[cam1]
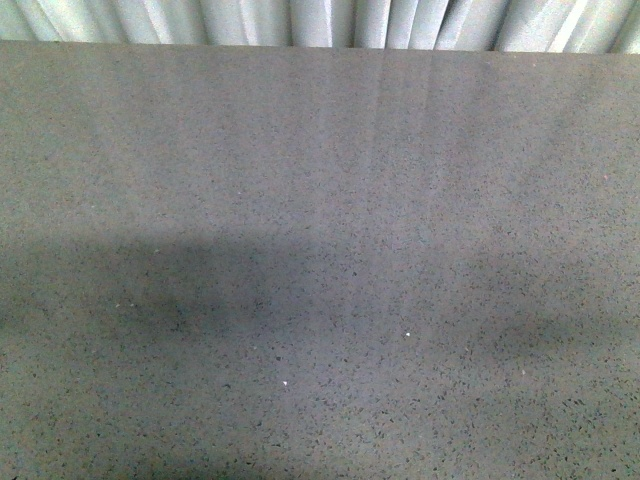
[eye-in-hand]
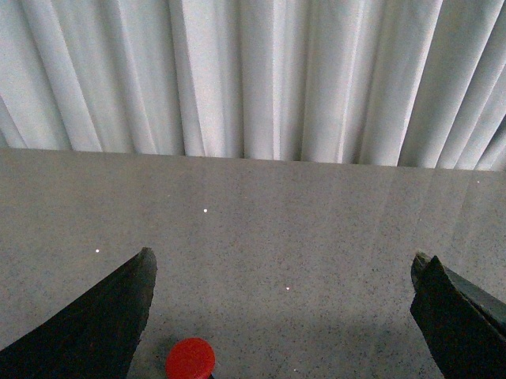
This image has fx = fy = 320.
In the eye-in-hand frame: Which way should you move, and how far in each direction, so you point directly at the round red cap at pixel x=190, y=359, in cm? left by 5.7; down by 16.7
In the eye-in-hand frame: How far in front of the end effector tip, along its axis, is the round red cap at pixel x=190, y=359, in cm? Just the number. 7.1
